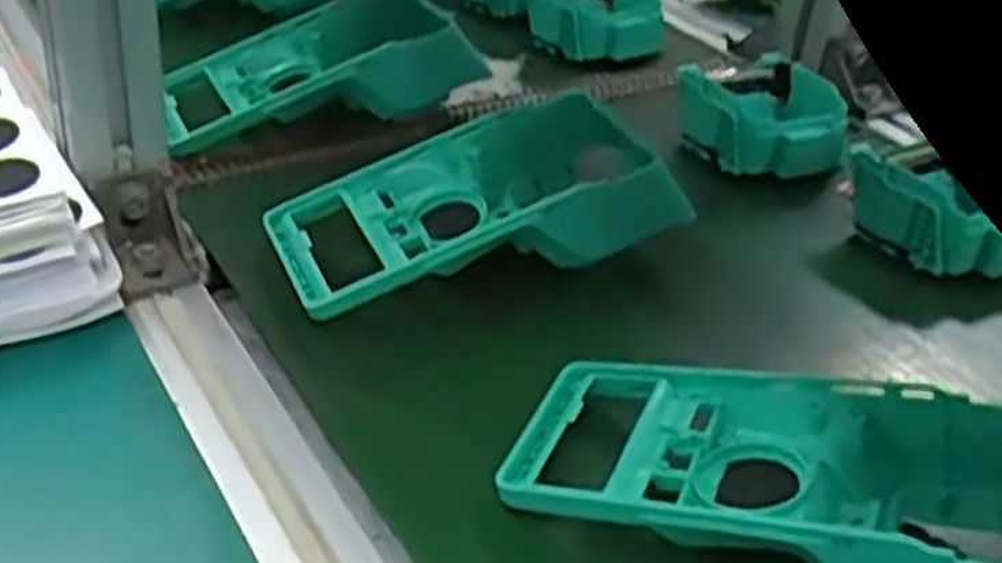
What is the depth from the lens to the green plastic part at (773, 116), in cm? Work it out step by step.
Edges: (680, 116), (848, 116)
True span across the view ≈ 9.4 cm
Span in the image = 848 - 680 = 168 px
Focal length ≈ 1080 px
Depth = focal length · true span / span in the image = 1080 · 9.4 / 168 = 60.4 cm
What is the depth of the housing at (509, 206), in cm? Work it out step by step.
Edges: (289, 283), (650, 148)
True span across the view ≈ 17.9 cm
Span in the image = √((650 - 289)² + (283 - 148)²) = 385 px
Depth = focal length · true span / span in the image = 1080 · 17.9 / 385 = 50.2 cm
